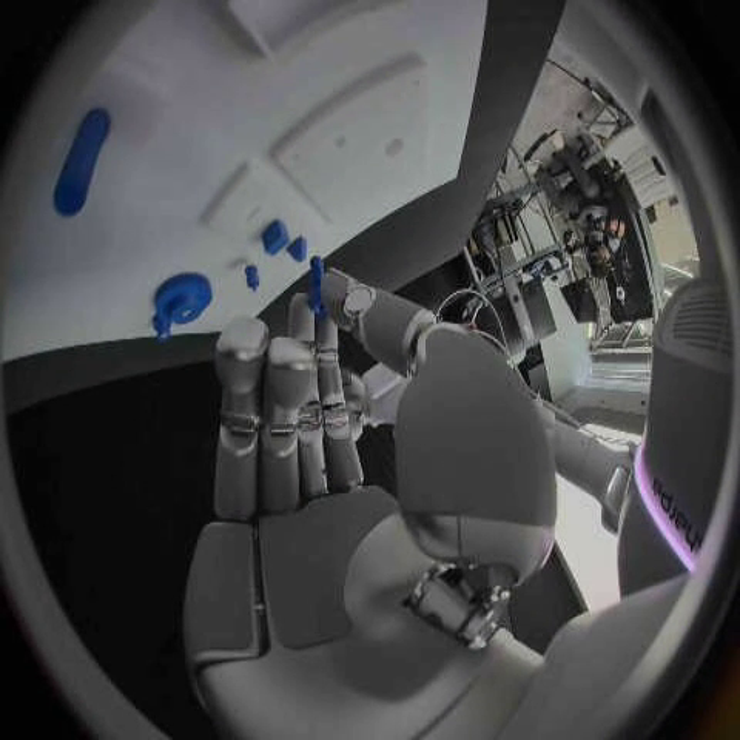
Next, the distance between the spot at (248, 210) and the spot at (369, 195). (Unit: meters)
around 0.124 meters
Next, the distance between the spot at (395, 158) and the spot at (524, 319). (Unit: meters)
around 1.256 meters
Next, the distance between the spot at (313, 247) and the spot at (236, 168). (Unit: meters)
around 0.140 meters
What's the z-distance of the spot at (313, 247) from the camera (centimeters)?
around 23.6 centimeters
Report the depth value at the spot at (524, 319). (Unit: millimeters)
around 999 millimeters
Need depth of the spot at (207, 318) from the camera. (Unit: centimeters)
around 23.5 centimeters
